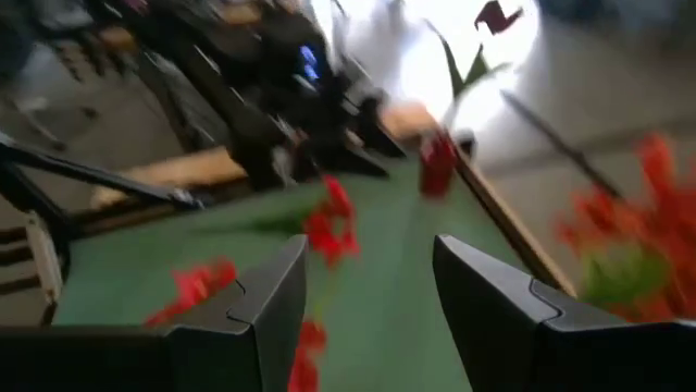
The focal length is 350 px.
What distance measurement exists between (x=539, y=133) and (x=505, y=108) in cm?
29.7

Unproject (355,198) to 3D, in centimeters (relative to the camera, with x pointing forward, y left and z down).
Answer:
(66.9, -1.7, 1.1)

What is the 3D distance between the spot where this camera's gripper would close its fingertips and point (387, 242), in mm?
492

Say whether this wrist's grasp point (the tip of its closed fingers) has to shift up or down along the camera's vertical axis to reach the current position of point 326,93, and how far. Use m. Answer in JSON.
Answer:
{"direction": "up", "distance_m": 0.136}

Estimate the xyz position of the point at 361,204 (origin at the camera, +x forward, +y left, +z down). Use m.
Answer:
(0.659, -0.029, 0.021)

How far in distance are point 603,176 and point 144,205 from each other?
1.996 metres

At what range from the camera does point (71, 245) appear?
2.068ft

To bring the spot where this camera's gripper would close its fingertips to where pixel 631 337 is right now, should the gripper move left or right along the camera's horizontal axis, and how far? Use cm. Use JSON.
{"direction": "right", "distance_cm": 2.5}

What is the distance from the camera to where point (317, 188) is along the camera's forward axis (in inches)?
26.85

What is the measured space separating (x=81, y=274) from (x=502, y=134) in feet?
6.749

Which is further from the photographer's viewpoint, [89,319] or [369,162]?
[89,319]

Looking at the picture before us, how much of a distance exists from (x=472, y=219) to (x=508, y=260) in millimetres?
94

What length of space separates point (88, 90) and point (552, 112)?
3.438 m

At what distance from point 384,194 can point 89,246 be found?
1.818ft

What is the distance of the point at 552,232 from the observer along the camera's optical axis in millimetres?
1563

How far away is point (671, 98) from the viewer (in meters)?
2.136

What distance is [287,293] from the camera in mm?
77

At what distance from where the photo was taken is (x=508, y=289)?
70 millimetres

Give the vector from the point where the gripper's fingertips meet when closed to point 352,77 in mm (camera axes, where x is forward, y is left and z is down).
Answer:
(298, 3, -151)

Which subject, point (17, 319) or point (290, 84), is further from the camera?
point (17, 319)

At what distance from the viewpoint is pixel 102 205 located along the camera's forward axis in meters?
0.697

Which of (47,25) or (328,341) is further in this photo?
(47,25)

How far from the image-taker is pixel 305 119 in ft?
1.395

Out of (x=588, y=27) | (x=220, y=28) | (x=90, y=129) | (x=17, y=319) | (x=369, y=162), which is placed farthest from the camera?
(x=588, y=27)

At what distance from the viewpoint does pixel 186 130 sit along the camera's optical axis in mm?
1721

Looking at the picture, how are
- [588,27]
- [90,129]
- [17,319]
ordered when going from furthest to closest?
[588,27] > [90,129] > [17,319]

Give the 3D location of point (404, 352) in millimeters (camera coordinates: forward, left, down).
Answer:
(467, -77, 211)
